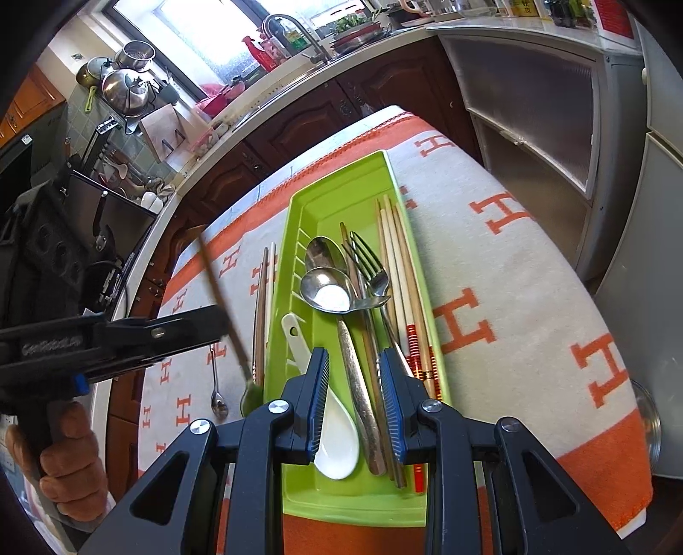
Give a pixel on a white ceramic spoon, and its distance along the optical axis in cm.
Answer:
[333,440], 16.0 cm

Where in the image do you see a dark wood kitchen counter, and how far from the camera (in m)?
[299, 111], 0.688 m

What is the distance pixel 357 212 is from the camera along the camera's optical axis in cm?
27.6

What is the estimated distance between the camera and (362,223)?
26.3 cm

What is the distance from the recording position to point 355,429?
15.9 centimetres

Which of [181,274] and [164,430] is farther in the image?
[181,274]

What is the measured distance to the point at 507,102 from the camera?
0.44 metres

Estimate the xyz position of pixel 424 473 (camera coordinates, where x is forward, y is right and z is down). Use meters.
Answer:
(0.122, 0.042, 0.104)

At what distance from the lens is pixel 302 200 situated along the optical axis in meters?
0.28

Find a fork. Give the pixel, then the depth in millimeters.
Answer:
(372,269), 214 millimeters

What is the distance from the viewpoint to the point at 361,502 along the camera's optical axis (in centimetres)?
12.6

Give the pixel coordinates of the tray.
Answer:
(342, 188)

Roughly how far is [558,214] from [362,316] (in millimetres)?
698

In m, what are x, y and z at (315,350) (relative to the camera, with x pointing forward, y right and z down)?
(0.114, -0.017, 0.025)

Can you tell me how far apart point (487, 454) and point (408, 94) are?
0.95 metres

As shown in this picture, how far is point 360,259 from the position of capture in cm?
22.5

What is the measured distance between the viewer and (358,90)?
656 mm

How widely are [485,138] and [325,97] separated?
0.57 metres

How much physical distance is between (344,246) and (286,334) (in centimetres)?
10.4

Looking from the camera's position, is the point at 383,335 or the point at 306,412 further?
the point at 383,335
